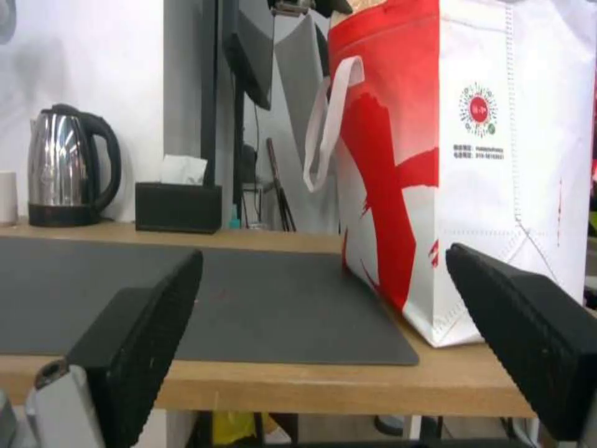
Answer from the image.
- real distance the surface at <404, 357> to the surface at <12, 242>: 29.7 inches
- farthest of the surface at <200, 430> and the surface at <185, 353>: The surface at <200, 430>
- the surface at <344, 137> depth (from camera): 15.3 inches
